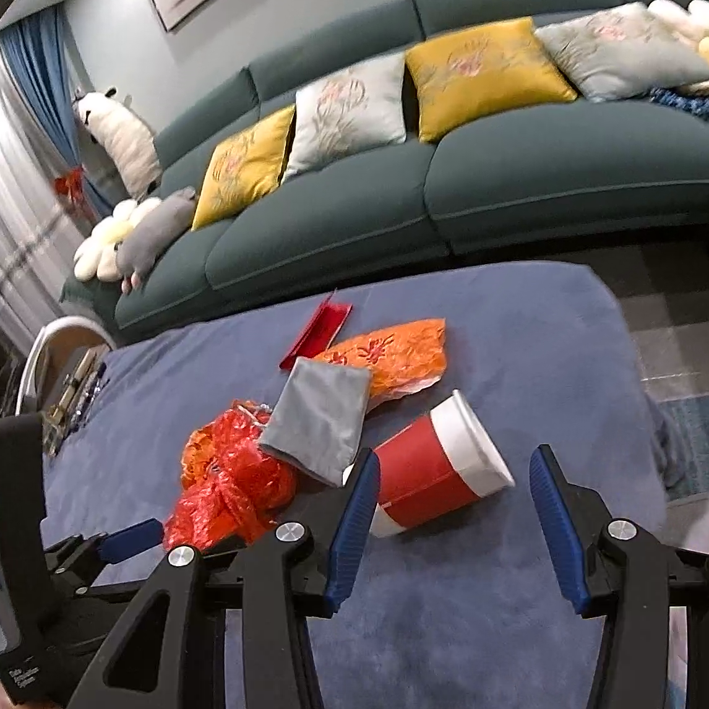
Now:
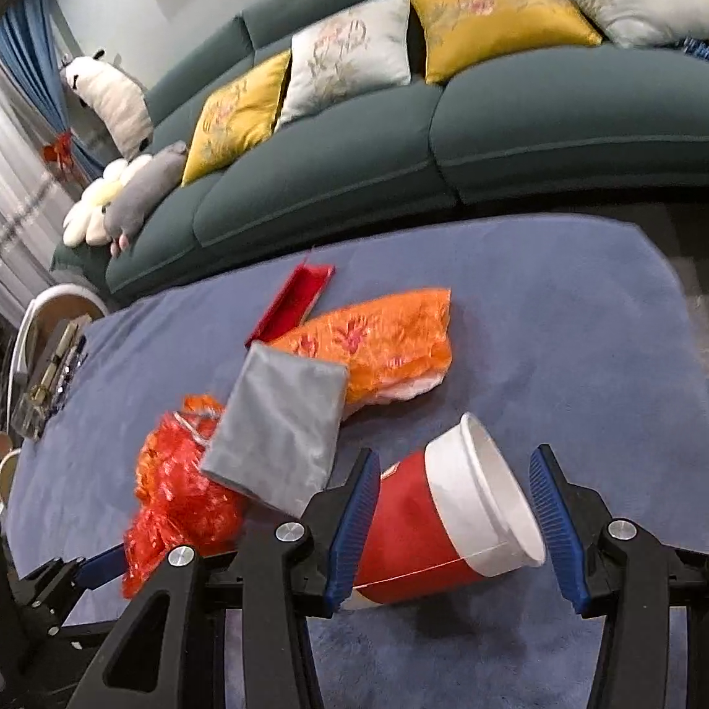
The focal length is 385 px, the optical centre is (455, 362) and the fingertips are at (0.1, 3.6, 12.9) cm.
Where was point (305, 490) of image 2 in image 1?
[337, 462]
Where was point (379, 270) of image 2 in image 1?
[388, 308]
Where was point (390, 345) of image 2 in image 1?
[402, 357]
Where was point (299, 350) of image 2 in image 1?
[333, 362]
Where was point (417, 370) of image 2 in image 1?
[421, 373]
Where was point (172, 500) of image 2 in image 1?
[231, 472]
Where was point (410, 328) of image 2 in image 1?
[416, 345]
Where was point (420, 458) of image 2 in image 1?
[426, 417]
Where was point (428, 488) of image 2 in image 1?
[433, 432]
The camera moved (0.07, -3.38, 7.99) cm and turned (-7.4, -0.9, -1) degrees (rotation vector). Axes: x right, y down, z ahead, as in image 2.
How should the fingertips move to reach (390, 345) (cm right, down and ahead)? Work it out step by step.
Same point in image 1: (402, 357)
Lens distortion: small
Without the rotation = (402, 357) rotated by (7.4, 0.9, 1) degrees = (408, 306)
Shift in y = 306 − 345 = -39 px
Pixels from centre = 306 − 362 = -56 px
Depth = (focal length × move down − pixels from centre × move ahead) ÷ shift = (385 × (-3.38) − (-56) × 7.99) ÷ (-39) = (-1301.3 − (-447.44)) ÷ (-39) = -853.86 ÷ (-39) = 21.9 cm
Right of the camera = (x − centre x) × depth ÷ focal length = (390 − 455) × 21.9 ÷ 385 = -3.7 cm
Down from the camera = (y − centre y) × depth ÷ focal length = (345 − 362) × 21.9 ÷ 385 = -1.0 cm
From the fingertips = (right, down, depth) − fingertips = (-3.7, -1.0, 21.9) − (0.1, 3.6, 12.9) = (-3.8, -4.6, 9.0) cm
Between the fingers? no
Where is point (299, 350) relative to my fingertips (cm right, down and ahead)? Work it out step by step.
Same point in image 1: (333, 362)
Lens distortion: too large to triangulate
Depth ≈ 22.9 cm
Right of the camera ≈ -9.8 cm
Down from the camera ≈ -0.8 cm
From the fingertips = (right, down, depth) − fingertips = (-9.8, -0.8, 22.9) − (0.1, 3.6, 12.9) = (-9.9, -4.4, 10.0) cm
Between the fingers? no
